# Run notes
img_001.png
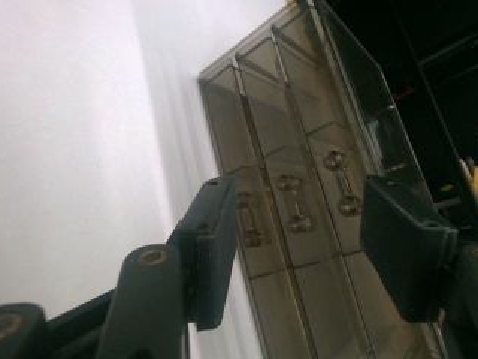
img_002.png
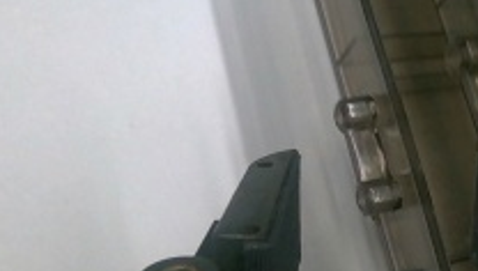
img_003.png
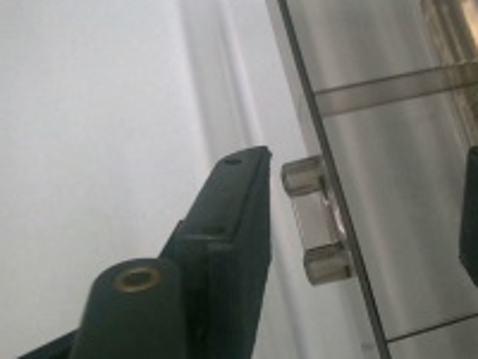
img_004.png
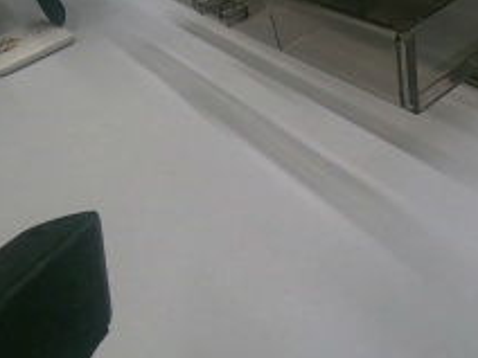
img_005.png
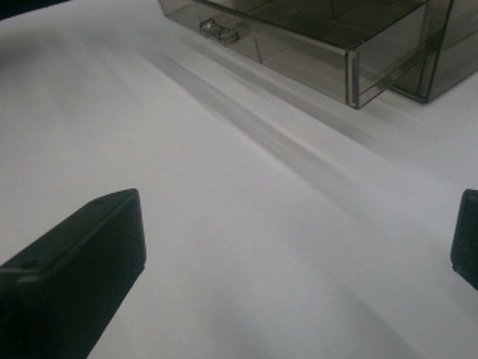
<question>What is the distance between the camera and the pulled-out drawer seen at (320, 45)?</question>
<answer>About 0.148m</answer>
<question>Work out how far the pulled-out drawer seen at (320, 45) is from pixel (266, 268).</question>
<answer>About 0.104m</answer>
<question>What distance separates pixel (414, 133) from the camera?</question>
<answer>About 0.183m</answer>
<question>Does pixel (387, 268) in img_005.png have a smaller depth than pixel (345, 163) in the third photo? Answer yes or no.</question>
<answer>Yes</answer>
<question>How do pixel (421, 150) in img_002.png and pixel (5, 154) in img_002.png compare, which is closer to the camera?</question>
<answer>Pixel (421, 150) in img_002.png</answer>
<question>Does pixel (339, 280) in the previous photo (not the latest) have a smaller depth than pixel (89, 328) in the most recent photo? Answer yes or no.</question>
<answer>No</answer>
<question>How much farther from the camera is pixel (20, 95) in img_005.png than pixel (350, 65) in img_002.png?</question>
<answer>0.114m</answer>
